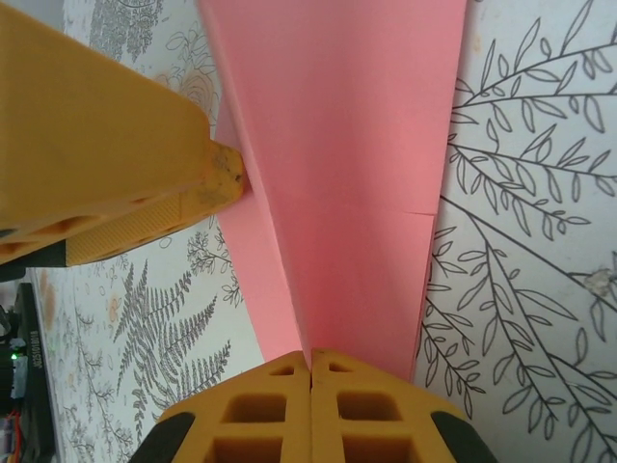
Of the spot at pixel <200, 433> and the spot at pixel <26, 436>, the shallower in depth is the spot at pixel <200, 433>.
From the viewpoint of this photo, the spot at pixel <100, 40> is 28.9 centimetres away.
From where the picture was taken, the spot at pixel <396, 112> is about 9.1 centimetres away.
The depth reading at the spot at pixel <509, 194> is 7.2 centimetres.
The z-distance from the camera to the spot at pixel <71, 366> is 27.1 centimetres.
